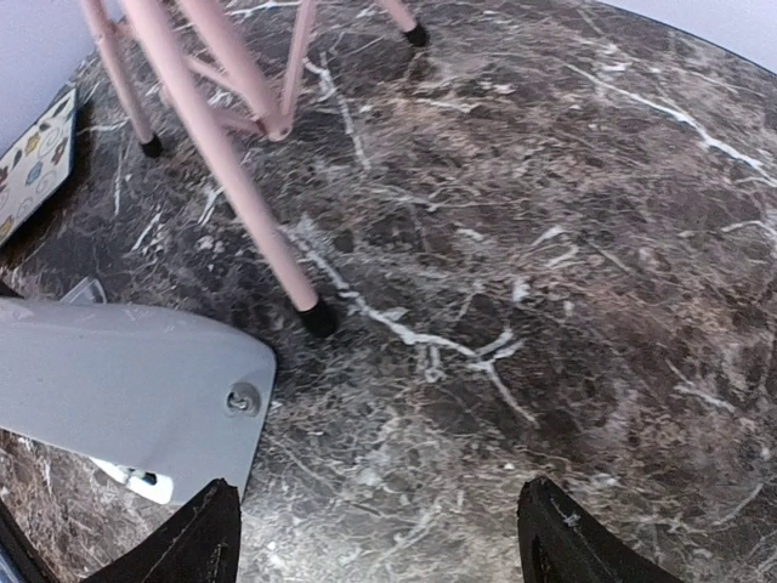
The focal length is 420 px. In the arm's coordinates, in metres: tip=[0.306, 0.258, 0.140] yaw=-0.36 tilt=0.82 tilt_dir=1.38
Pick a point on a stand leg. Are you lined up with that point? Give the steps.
Stand leg: at (243, 194)
Where the gripper would land if it went straight down: (423, 469)
Offset right in the picture ≈ -0.066 m
Offset up in the picture ≈ 0.117 m
Picture right, in the arm's axes = (cos(yaw), sin(yaw)) = (cos(-0.36), sin(-0.36)) = (0.936, -0.352)
Picture up, in the arm's axes = (-sin(yaw), cos(yaw)) = (0.352, 0.936)
Move = offset right × picture right + offset up × picture up = -0.066 × (0.936, -0.352) + 0.117 × (0.352, 0.936) = (-0.021, 0.133) m
Target = tip + move = (0.306, 0.258) + (-0.021, 0.133) = (0.285, 0.391) m
Distance to move = √((-0.021)² + 0.133²) = 0.135 m
Lined up (within 0.02 m)? 0.135 ≥ 0.02, so no
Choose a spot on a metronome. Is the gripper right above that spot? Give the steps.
Metronome: at (122, 383)
Where the gripper would land if it went straight down: (423, 469)
Offset right in the picture ≈ -0.110 m
Offset up in the picture ≈ 0.032 m
Picture right, in the arm's axes = (cos(yaw), sin(yaw)) = (cos(-0.36), sin(-0.36)) = (0.936, -0.352)
Picture up, in the arm's axes = (-sin(yaw), cos(yaw)) = (0.352, 0.936)
Move = offset right × picture right + offset up × picture up = -0.110 × (0.936, -0.352) + 0.032 × (0.352, 0.936) = (-0.092, 0.069) m
Target = tip + move = (0.306, 0.258) + (-0.092, 0.069) = (0.214, 0.327) m
Distance to move = √((-0.092)² + 0.069²) = 0.115 m
Lined up (within 0.02 m)? 0.115 ≥ 0.02, so no
